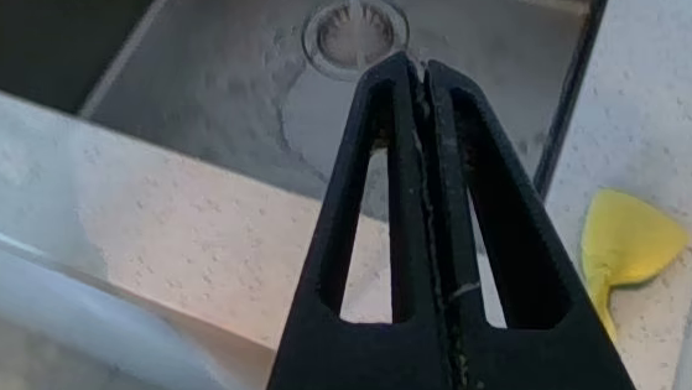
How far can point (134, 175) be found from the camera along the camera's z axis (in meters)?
0.571

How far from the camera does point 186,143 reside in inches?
32.59

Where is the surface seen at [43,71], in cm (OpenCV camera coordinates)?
(-30.3, -12.4, 78.5)

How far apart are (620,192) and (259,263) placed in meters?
0.243

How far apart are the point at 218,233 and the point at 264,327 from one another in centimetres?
7.4

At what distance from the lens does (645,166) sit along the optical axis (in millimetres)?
536

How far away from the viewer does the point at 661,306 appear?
19.50 inches

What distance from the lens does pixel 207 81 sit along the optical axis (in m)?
0.856

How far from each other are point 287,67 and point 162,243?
1.169 feet

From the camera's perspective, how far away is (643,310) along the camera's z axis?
0.496m

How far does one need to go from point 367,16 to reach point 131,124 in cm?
27.9

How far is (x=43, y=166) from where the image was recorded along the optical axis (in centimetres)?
58.2

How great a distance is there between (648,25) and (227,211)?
0.333 m

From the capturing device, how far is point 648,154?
0.539 metres

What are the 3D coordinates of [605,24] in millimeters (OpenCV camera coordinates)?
(191, -127, 584)

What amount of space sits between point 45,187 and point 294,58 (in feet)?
1.159

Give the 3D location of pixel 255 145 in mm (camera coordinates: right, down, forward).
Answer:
(-95, -51, 819)

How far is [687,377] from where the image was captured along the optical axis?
0.453 m
